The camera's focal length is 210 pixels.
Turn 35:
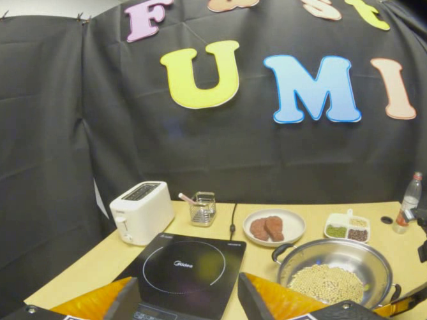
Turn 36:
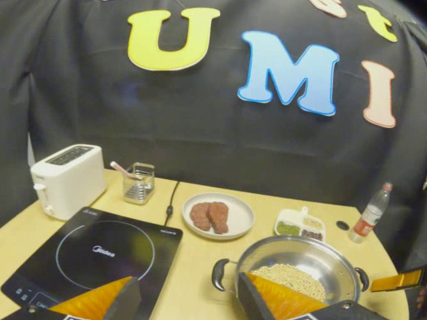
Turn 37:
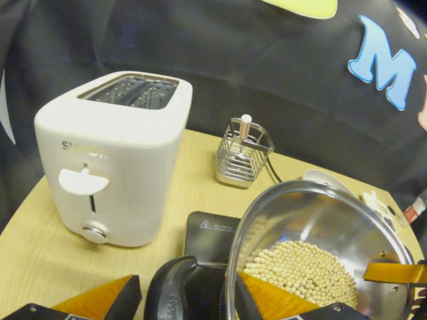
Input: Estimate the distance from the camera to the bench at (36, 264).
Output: 0.145 m
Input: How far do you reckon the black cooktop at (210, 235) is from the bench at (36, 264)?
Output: 0.227 m
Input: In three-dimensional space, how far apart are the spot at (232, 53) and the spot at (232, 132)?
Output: 0.254 m
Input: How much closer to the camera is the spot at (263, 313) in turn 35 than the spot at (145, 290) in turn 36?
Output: 0.188 m
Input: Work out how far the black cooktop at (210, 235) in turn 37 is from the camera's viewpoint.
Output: 0.219 m
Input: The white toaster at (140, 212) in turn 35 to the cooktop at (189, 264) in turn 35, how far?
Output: 0.254 m
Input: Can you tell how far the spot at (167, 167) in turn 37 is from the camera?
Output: 0.170 m
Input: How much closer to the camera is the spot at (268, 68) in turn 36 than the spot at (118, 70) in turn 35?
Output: 0.251 m
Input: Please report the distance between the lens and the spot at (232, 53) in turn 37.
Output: 0.452 m
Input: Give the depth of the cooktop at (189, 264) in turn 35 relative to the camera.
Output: 0.453 m
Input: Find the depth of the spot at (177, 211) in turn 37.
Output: 0.300 m
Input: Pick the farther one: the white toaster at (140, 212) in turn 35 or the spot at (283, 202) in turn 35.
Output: the spot at (283, 202) in turn 35
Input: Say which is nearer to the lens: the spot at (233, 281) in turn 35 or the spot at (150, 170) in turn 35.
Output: the spot at (233, 281) in turn 35
